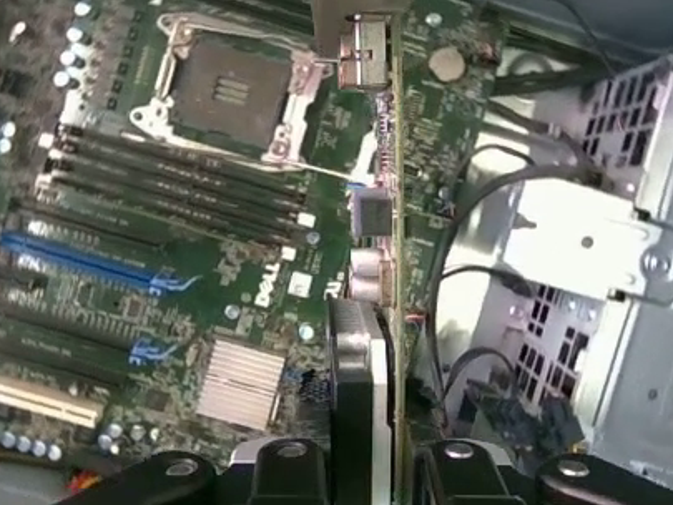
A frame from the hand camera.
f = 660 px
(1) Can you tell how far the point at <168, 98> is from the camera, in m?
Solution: Roughly 0.366 metres.
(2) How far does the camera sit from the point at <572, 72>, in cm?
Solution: Roughly 38.6 centimetres.
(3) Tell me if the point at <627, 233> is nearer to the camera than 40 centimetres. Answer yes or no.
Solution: Yes.
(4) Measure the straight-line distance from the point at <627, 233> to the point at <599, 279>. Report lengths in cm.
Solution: Roughly 2.5 centimetres.
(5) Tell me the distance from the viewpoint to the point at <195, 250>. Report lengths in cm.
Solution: Roughly 37.6 centimetres.
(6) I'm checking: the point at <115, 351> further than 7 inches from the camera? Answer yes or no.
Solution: Yes.
